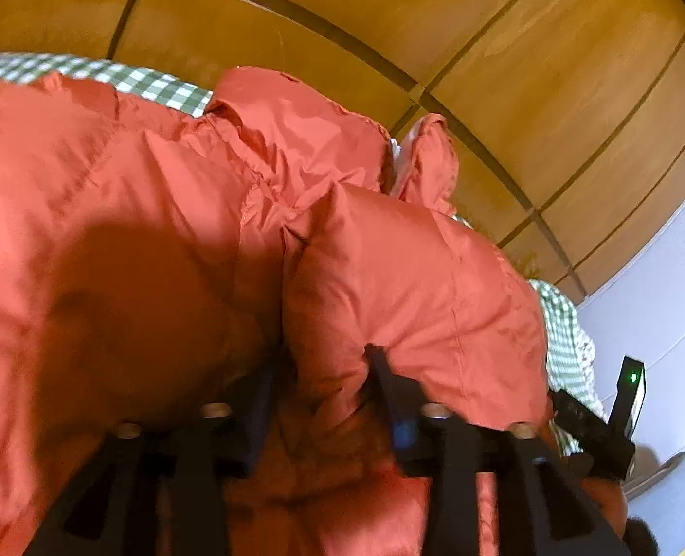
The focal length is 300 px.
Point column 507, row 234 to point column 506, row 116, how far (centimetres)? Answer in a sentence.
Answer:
Point column 507, row 234 and point column 506, row 116 sit about 26.7 cm from each other.
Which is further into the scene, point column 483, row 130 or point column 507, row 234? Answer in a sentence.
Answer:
Looking at point column 483, row 130 and point column 507, row 234, the one further back is point column 507, row 234.
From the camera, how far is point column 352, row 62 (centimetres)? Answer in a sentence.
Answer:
From where the picture was taken, point column 352, row 62 is about 29.8 cm away.
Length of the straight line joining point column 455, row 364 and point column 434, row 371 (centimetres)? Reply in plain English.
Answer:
Straight-line distance, point column 455, row 364 to point column 434, row 371: 1.4 cm.
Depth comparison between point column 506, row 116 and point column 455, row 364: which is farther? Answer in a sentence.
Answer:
Between point column 506, row 116 and point column 455, row 364, the one lying at greater depth is point column 506, row 116.
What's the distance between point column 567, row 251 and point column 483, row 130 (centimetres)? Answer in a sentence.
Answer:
Point column 567, row 251 and point column 483, row 130 are 48.0 cm apart.
